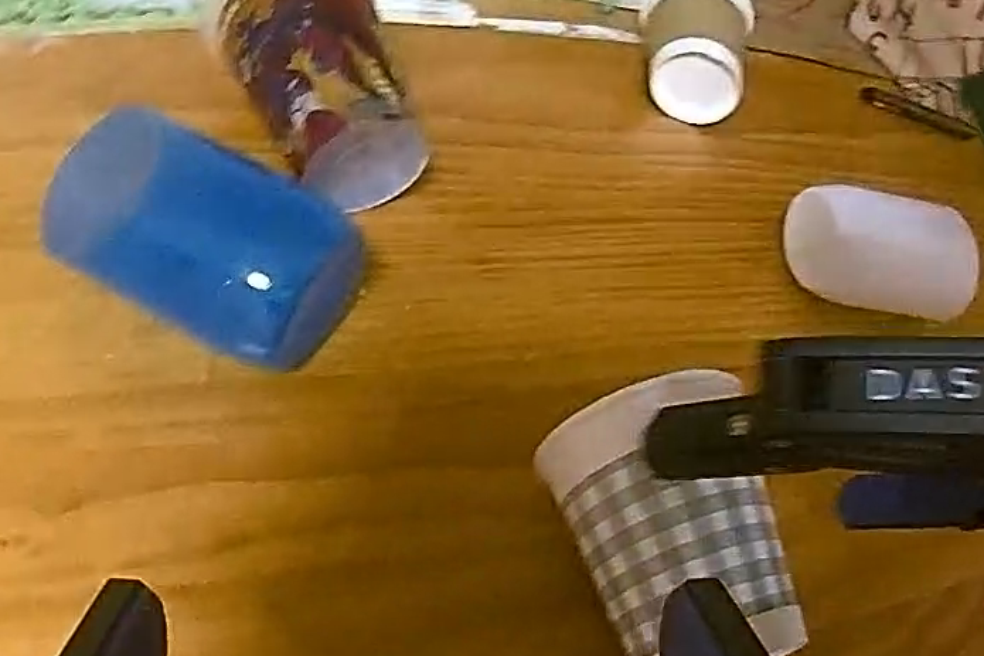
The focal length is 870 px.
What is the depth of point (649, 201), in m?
0.414
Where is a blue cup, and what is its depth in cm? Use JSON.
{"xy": [217, 244], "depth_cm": 26.8}
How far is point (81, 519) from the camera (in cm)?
25.5
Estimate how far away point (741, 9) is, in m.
0.467
